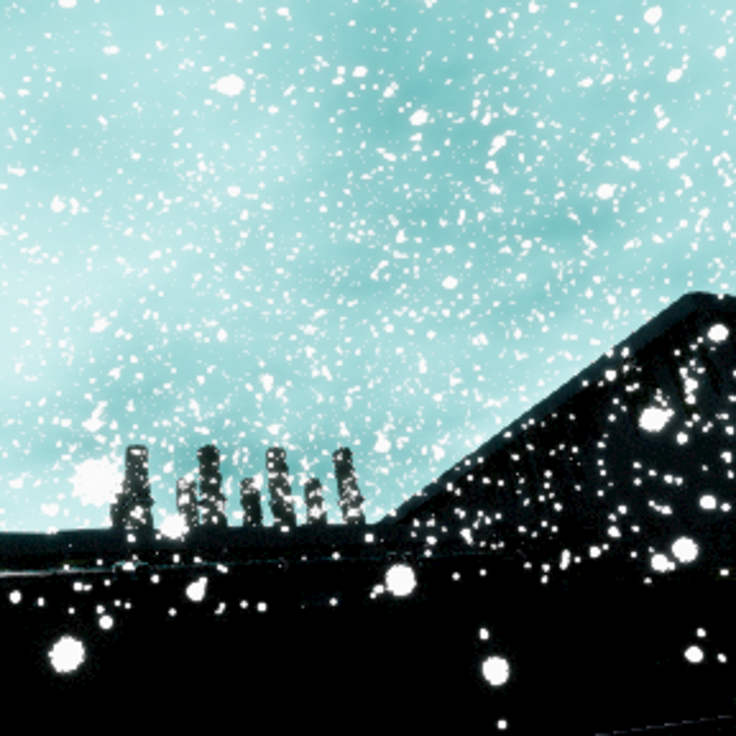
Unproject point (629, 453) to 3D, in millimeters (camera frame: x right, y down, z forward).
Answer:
(10287, 3333, 33951)

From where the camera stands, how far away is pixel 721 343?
30.3 meters

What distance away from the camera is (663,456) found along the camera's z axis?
107ft

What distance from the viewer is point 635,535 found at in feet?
110

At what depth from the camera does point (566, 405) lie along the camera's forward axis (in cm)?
3593

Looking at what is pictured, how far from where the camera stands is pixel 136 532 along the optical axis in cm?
2725

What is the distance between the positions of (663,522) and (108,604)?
20493 millimetres

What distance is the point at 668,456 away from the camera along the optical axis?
32286mm

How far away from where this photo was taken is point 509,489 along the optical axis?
133ft

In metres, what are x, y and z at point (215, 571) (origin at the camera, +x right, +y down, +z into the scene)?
(-5.14, 6.72, 27.22)

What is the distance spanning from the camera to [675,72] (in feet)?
31.9

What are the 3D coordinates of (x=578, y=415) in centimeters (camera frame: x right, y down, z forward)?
(895, 196, 3649)

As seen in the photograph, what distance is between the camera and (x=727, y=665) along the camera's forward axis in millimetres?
13272
